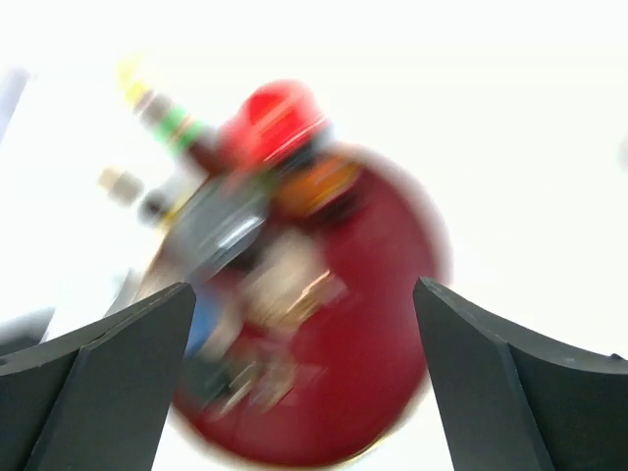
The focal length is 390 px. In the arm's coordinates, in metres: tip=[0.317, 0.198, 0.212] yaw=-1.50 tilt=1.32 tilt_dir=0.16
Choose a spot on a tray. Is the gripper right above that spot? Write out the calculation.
Tray: pixel (374, 342)
Going straight down, the gripper lands at: (394, 353)
Gap right in the image ≈ -0.016 m
Gap up in the image ≈ 0.010 m
Image right, in the arm's axes = (cos(yaw), sin(yaw)) = (cos(-1.50), sin(-1.50)) = (0.071, -0.997)
Image up, in the arm's axes = (-sin(yaw), cos(yaw)) = (0.997, 0.071)
Move = gap right × image right + gap up × image up = -0.016 × (0.071, -0.997) + 0.010 × (0.997, 0.071) = (0.009, 0.017) m
New position = tip + move = (0.317, 0.198) + (0.009, 0.017) = (0.326, 0.215) m
Distance to move = √(0.009² + 0.017²) = 0.019 m
Lined up (within 0.02 m)? 0.019 < 0.02, so yes
